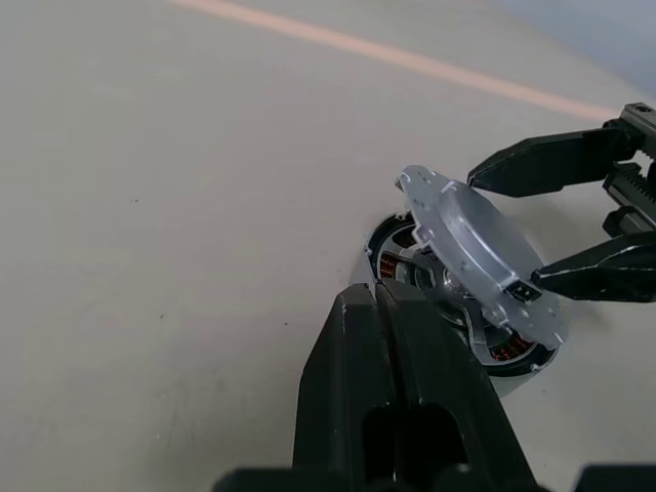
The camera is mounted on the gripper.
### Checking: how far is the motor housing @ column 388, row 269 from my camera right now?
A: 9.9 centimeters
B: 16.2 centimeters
B: 16.2 centimeters

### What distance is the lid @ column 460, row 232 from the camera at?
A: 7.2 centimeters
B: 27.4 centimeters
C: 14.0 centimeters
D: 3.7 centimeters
C: 14.0 centimeters

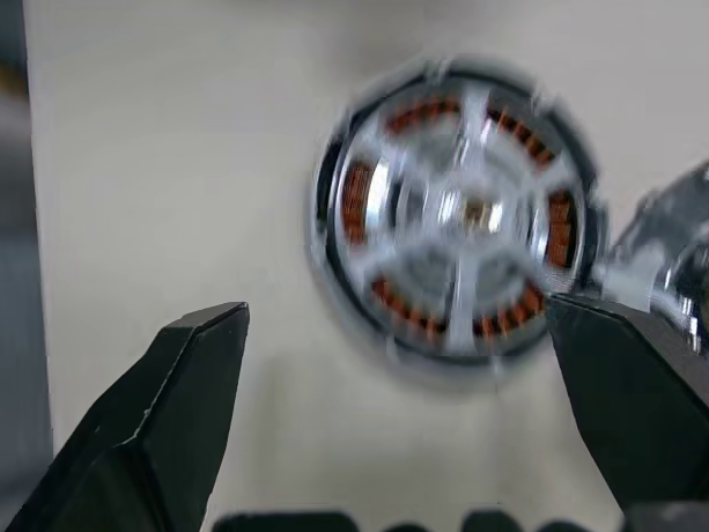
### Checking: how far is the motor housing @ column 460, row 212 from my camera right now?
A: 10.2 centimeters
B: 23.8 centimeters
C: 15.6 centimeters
C: 15.6 centimeters

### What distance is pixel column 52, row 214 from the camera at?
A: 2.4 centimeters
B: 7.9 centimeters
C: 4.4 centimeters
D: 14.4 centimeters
D: 14.4 centimeters

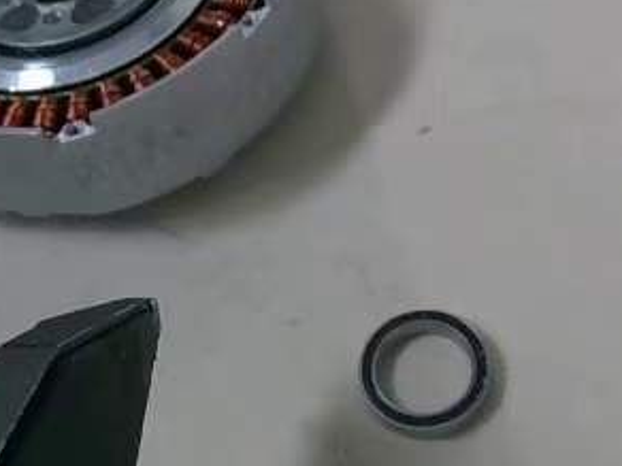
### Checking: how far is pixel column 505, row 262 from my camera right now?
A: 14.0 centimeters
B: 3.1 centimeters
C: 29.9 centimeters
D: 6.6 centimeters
A: 14.0 centimeters

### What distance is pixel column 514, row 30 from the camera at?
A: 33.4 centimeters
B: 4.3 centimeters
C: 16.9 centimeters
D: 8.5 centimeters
C: 16.9 centimeters

